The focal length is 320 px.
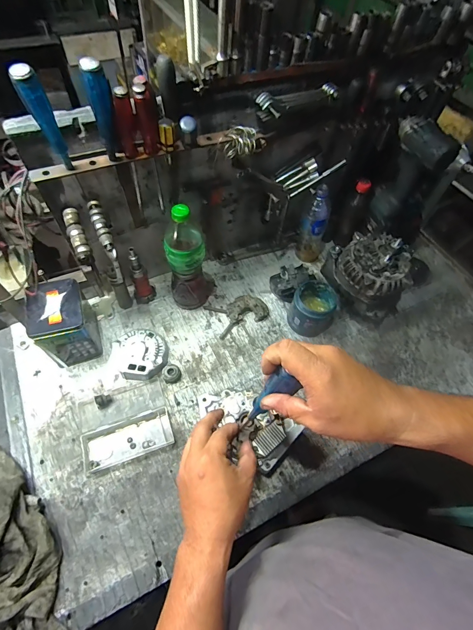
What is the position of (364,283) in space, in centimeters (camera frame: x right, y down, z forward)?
(26.9, -6.7, 67.3)

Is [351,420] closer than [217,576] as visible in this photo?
Yes

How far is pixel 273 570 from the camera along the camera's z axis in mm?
369

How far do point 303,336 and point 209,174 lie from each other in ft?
1.343

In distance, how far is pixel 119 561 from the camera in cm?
51.5

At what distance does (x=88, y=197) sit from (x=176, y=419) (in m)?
0.441

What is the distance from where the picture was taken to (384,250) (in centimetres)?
67.1

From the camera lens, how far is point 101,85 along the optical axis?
0.395m

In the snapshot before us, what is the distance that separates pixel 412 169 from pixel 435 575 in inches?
28.81

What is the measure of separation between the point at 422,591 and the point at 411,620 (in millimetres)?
25

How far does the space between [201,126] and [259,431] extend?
513mm

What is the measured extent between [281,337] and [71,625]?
60.5cm

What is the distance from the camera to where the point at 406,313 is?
0.813 metres

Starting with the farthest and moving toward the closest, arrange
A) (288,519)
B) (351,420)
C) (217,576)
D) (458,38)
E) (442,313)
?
(288,519) → (442,313) → (458,38) → (217,576) → (351,420)

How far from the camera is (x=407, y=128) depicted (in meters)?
0.680

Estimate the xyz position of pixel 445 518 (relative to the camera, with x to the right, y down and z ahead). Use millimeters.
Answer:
(835, 815, 1279)

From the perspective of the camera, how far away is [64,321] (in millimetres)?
595

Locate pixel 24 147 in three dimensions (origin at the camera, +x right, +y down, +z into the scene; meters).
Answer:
(-0.298, -0.236, 0.451)

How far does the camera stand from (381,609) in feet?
0.835

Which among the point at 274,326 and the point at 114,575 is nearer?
the point at 114,575

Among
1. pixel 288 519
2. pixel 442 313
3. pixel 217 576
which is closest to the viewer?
pixel 217 576

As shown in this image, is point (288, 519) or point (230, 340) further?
point (288, 519)

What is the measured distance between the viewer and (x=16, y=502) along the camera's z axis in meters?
0.514
